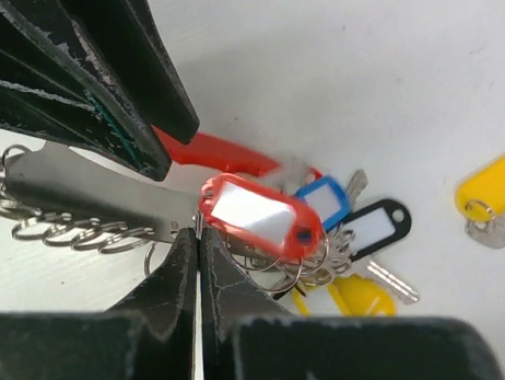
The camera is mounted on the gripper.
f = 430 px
<question>What's the minimum gripper opening that fits around the red-tagged key near (274,221)? In m, please.</question>
<answer>0.021 m</answer>
<question>Measure longest side of the red-tagged key near (274,221). In m, please.</question>
<answer>0.049 m</answer>
<question>the depth at the red-tagged key near (274,221)? In m, please.</question>
<answer>0.158 m</answer>
